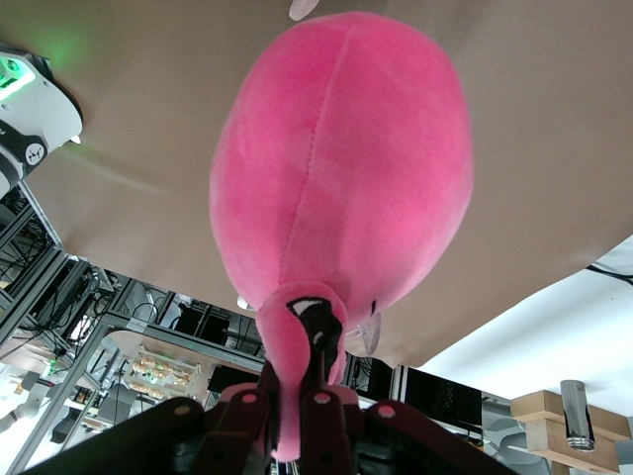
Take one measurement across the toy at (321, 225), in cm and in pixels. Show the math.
Actual size ≈ 11.4 cm
Edges: (215, 150), (411, 290)
Size in the image = √((411 − 215)² + (290 − 150)²) = 241 px
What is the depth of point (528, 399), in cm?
123.5
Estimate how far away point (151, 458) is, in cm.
9.9
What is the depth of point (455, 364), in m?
1.190
